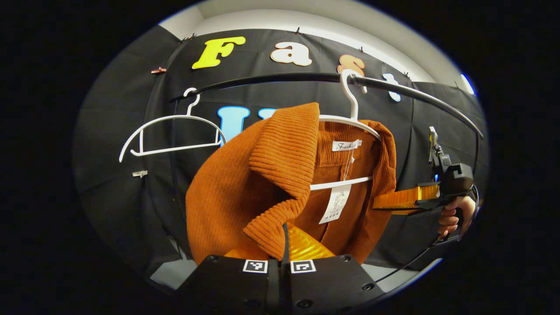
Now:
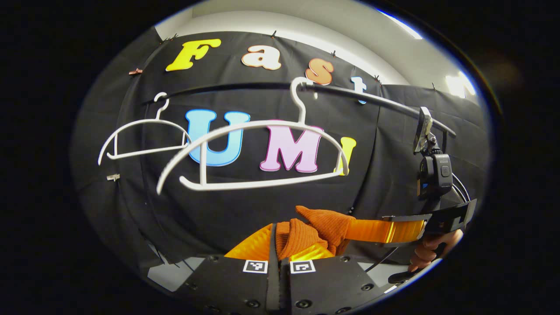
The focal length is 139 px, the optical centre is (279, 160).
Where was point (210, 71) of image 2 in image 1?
[239, 67]
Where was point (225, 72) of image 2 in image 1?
[255, 68]
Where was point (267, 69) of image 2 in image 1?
[299, 65]
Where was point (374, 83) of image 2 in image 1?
[405, 80]
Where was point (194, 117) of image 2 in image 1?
[226, 113]
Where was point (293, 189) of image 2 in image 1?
hidden
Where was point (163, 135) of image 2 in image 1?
[194, 132]
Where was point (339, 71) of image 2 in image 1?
[371, 68]
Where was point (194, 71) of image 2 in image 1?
[223, 68]
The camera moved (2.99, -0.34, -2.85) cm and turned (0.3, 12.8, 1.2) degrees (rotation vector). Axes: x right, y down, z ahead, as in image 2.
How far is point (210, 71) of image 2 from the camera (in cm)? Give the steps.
In image 1: (239, 67)
Lens distortion: too large to triangulate
Estimated depth: about 55.4 cm
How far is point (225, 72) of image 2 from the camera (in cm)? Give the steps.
In image 1: (255, 68)
Lens distortion: too large to triangulate
Estimated depth: about 58.6 cm
